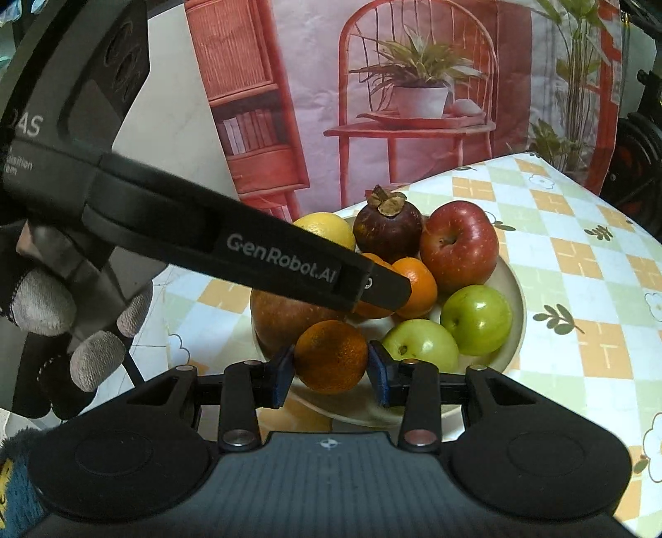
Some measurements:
Q: Which one's further back, the surface at 198,251 or the surface at 197,158? Answer in a sentence.
A: Of the pair the surface at 198,251 and the surface at 197,158, the one farther out is the surface at 197,158.
Q: Which one's further back, the surface at 409,67 or the surface at 317,246? Answer in a sentence.
A: Of the pair the surface at 409,67 and the surface at 317,246, the one farther out is the surface at 409,67.
Q: Which one's further back, the surface at 380,23 or the surface at 504,390? Answer in a sentence.
A: Of the pair the surface at 380,23 and the surface at 504,390, the one farther out is the surface at 380,23.
Q: Now find how far the surface at 317,246 is from the surface at 409,67. Answer in a sentence.
A: The distance separating the surface at 409,67 and the surface at 317,246 is roughly 71.4 cm.
Q: I need to know if the surface at 403,343 is closer than 7 cm to the camera. Return a boolean.
A: false
Q: Quick check: how far is the surface at 198,251 from the surface at 403,343? Answer in a sentence.
A: The real-world distance between the surface at 198,251 and the surface at 403,343 is approximately 12.2 cm.
